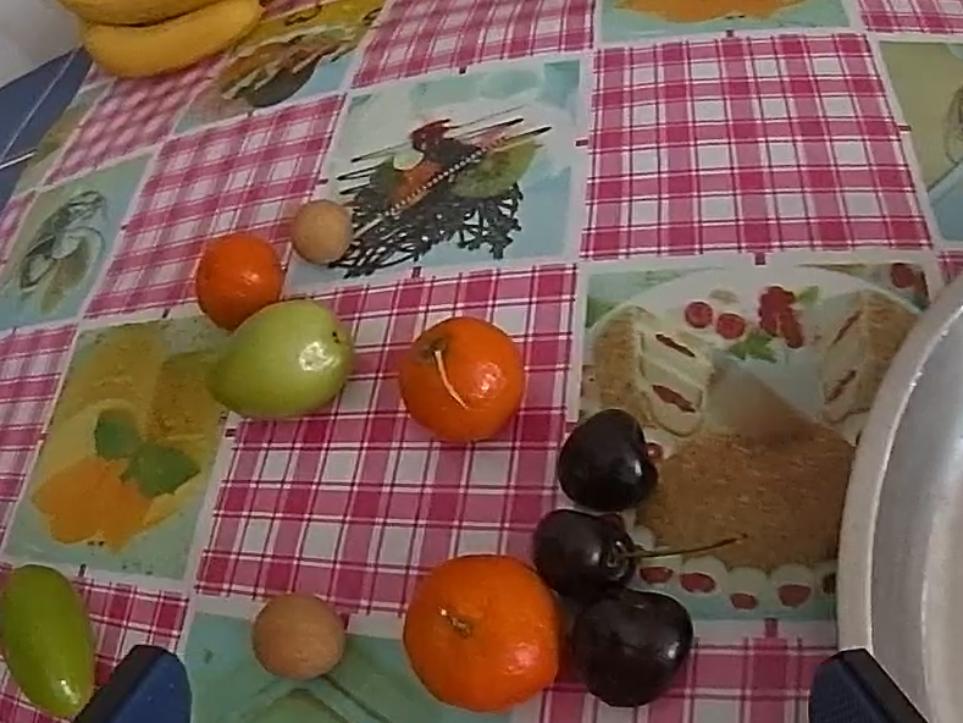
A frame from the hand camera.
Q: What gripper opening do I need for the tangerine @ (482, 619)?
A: 38 millimeters
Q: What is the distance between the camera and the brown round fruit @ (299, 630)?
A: 199 millimeters
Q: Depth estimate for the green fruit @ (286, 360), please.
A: 234 millimeters
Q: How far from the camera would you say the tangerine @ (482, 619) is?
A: 172 millimeters
